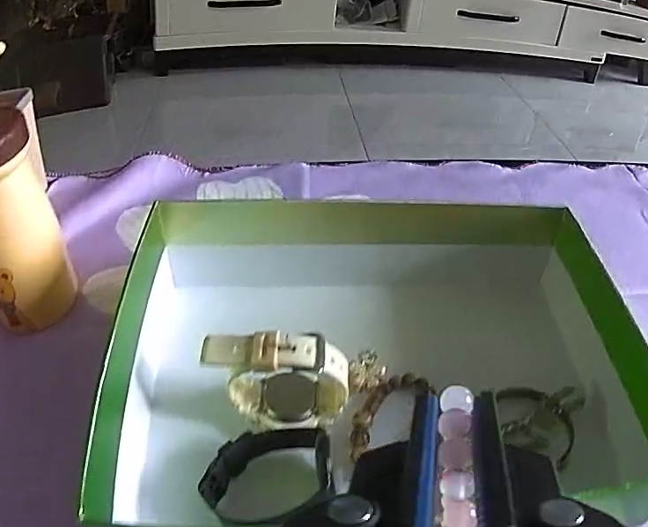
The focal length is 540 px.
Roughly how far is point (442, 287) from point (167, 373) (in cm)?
19.9

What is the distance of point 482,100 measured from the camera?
1700mm

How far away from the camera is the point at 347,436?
28.9 cm

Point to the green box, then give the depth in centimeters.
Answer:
[118, 328], 25.8 centimeters

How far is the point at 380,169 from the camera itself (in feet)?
1.656

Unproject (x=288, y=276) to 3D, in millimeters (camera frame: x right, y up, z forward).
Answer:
(-25, -9, 375)

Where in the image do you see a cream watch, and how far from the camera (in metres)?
(285,385), 0.300 metres

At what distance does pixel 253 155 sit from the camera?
4.567 feet

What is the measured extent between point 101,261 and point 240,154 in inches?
40.70

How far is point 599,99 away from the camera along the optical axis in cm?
182.6

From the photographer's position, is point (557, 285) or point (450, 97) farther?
point (450, 97)

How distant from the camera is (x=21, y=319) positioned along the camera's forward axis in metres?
0.336

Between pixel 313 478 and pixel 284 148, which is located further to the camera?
pixel 284 148

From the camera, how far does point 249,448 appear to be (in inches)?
10.71

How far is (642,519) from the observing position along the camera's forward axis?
229 millimetres

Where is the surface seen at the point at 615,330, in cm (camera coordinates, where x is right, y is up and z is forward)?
(16.7, -4.0, 27.8)

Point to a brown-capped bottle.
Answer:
(8, 231)

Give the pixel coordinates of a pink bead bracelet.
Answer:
(457,486)

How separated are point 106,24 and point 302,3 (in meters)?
0.639

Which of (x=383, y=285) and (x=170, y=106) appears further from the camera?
(x=170, y=106)

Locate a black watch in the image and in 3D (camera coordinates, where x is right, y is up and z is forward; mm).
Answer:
(268, 473), at (-34, -111, 276)

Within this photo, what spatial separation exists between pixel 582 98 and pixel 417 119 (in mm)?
752
